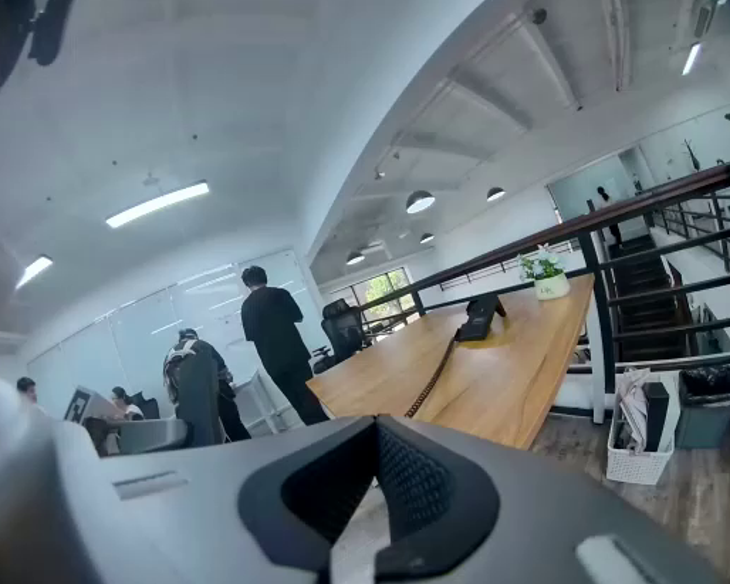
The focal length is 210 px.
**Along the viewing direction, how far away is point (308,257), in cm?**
387.1 centimetres

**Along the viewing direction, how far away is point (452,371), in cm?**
51.5 centimetres

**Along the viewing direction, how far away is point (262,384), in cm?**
294.3 centimetres

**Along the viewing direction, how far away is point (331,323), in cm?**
259.4 centimetres

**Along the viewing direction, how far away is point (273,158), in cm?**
287.3 centimetres

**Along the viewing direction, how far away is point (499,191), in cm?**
466.7 centimetres

